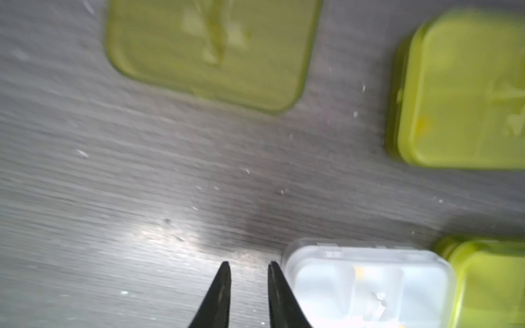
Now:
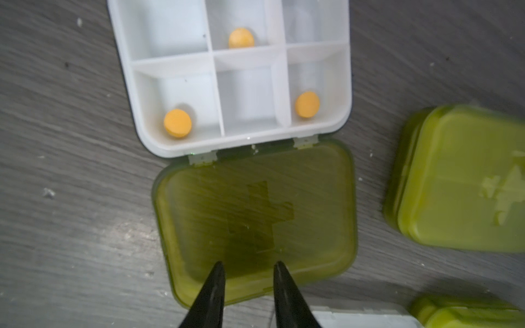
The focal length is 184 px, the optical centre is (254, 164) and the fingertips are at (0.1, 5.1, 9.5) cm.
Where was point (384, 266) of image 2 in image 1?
[396, 205]
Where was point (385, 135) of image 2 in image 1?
[376, 65]
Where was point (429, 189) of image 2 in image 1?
[427, 110]
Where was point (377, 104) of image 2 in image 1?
[363, 35]
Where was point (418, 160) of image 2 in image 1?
[411, 83]
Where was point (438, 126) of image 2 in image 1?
[426, 40]
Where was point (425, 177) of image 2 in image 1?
[419, 98]
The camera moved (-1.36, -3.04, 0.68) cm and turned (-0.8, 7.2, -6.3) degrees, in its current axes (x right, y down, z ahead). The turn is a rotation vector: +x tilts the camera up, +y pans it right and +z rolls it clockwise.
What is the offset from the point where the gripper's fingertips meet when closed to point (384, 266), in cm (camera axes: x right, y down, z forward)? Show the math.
In image 1: (396, 205)
Lens distortion: small
Corrected for the turn = (396, 205) rotated by (0.8, -7.2, 6.3) degrees = (357, 212)
Shift in y = 212 - 266 = -54 px
Pixels from centre = 212 - 164 = 48 px
Depth = (focal length * move down - pixels from centre * move ahead) / shift = (184 * (-3.04) - 48 * 0.68) / (-54) = (-559.36 - 32.64) / (-54) = -592 / (-54) = 11.0 cm
Right of the camera: about 7.8 cm
Down from the camera: about 5.7 cm
Offset = (right, down, depth) - fingertips = (7.8, 5.7, 11.0) - (0.1, 5.1, 9.5) = (7.7, 0.6, 1.5) cm
Is that point where the fingertips would close? no
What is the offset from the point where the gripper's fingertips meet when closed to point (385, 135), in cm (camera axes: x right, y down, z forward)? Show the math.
In image 1: (376, 65)
Lens distortion: small, but non-square pixels can throw off triangulation
Depth: about 10.4 cm
Right of the camera = (x - centre x) * depth / focal length = (385 - 254) * 10.4 / 184 = 7.4 cm
Down from the camera = (y - centre y) * depth / focal length = (135 - 164) * 10.4 / 184 = -1.6 cm
Offset = (right, down, depth) - fingertips = (7.4, -1.6, 10.4) - (0.1, 5.1, 9.5) = (7.3, -6.7, 0.9) cm
Is that point where the fingertips would close? no
